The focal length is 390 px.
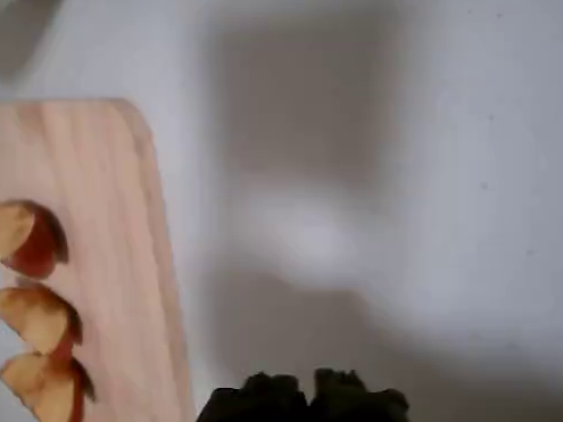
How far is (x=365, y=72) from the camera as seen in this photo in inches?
3.02

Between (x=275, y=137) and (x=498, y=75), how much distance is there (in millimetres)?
40

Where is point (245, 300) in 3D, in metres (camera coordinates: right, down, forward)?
(-0.010, 0.025, 0.109)

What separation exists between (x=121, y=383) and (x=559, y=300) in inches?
5.52

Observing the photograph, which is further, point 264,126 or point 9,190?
point 9,190

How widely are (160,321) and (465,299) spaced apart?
84mm

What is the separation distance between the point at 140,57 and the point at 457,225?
0.277 ft

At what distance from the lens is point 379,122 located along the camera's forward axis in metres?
0.08

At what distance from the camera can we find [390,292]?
0.09m

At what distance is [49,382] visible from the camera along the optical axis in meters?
0.15

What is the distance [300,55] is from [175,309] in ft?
0.27

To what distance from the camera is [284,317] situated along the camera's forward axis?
10.3 centimetres

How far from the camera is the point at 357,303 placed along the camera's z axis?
0.300ft

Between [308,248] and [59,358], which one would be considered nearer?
[308,248]

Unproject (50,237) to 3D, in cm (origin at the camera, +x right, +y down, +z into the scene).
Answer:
(-8.2, 0.9, 12.9)

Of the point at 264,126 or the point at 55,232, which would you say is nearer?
the point at 264,126

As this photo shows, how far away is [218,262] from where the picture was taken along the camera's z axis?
109 mm

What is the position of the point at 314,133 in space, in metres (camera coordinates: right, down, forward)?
(0.007, -0.016, 0.084)

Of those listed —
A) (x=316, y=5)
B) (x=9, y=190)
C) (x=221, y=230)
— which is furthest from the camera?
(x=9, y=190)

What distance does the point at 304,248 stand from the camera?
0.09 metres

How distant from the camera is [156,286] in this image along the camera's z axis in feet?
0.38

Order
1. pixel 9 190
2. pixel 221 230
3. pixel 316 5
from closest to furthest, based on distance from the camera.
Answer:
pixel 316 5 → pixel 221 230 → pixel 9 190

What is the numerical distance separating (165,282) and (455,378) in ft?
0.25
